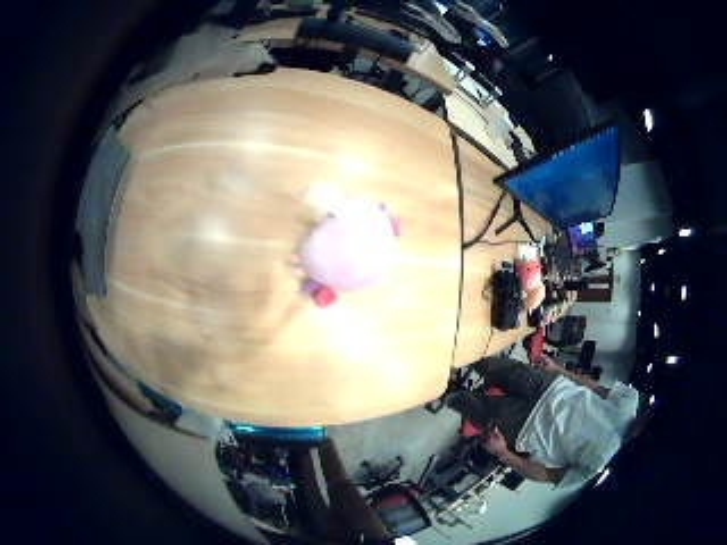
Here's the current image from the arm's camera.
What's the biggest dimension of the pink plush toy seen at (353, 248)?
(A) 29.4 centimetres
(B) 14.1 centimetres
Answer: B
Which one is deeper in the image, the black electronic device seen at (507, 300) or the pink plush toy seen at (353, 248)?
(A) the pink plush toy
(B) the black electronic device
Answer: B
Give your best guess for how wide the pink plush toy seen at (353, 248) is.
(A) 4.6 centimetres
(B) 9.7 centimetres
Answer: B
